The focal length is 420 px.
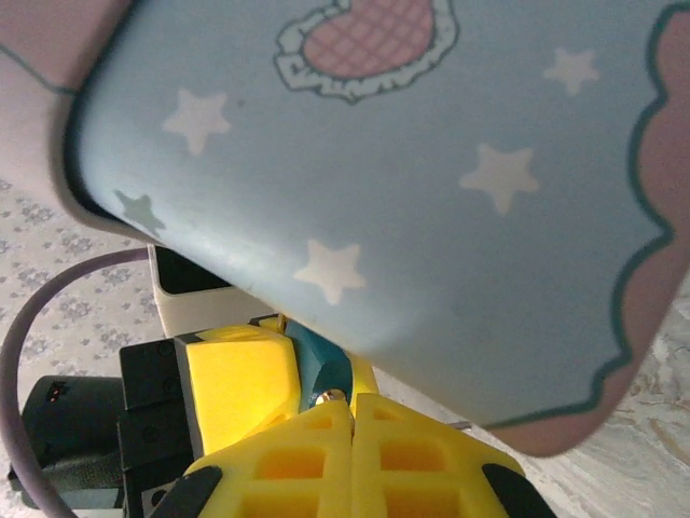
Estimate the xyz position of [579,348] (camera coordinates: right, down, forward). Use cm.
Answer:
(2.4, 0.9, 4.4)

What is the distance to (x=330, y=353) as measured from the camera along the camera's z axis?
4.08 inches

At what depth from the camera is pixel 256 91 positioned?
0.05 meters

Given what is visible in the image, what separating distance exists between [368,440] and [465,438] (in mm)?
17

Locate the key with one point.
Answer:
[332, 395]

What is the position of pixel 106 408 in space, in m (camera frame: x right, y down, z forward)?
(-0.121, 0.075, 0.211)

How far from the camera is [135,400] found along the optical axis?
15.8 cm

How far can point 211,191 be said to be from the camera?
0.167ft

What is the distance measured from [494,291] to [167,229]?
0.135 feet

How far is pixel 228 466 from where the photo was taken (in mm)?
64

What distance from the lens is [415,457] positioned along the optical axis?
0.07 metres

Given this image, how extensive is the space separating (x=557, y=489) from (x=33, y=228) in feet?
2.85

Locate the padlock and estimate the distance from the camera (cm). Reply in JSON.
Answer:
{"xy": [319, 368], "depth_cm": 10.1}

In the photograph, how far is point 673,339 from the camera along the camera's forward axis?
5.55 inches

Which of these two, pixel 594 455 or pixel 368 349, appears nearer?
pixel 368 349

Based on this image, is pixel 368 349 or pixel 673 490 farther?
pixel 673 490

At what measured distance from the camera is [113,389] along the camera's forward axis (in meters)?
0.22

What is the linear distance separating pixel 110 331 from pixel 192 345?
725 mm

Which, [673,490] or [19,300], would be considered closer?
[673,490]
